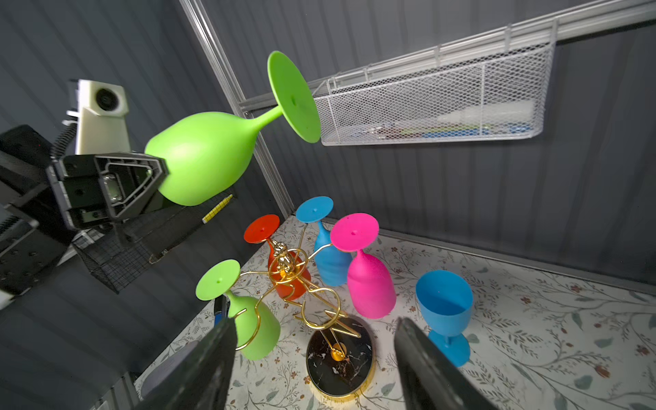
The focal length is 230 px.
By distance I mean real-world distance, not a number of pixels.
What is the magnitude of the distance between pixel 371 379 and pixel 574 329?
1.242 feet

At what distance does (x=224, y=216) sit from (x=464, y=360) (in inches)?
31.25

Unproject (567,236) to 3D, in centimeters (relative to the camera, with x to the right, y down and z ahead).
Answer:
(52.7, 7.2, 48.0)

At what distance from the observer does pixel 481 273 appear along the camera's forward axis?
1.798 feet

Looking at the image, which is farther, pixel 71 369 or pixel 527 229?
pixel 71 369

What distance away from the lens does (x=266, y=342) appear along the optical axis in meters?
0.416

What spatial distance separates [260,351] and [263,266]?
17.22 inches

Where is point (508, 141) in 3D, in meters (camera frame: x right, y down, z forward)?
(0.375, -0.106, 0.445)

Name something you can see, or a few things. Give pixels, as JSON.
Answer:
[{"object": "lime green wine glass", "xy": [206, 160]}, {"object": "wine glass rack", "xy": [339, 358]}]

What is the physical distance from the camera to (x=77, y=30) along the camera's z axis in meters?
0.543

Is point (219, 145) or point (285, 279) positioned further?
point (285, 279)

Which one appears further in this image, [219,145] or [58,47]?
[58,47]

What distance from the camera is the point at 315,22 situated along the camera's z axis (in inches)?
20.91

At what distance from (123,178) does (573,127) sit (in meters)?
0.651

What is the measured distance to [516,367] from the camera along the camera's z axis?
0.401 meters

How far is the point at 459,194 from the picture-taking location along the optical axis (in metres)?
0.568

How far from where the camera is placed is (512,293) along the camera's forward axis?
0.493 metres

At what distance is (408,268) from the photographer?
62.9 cm
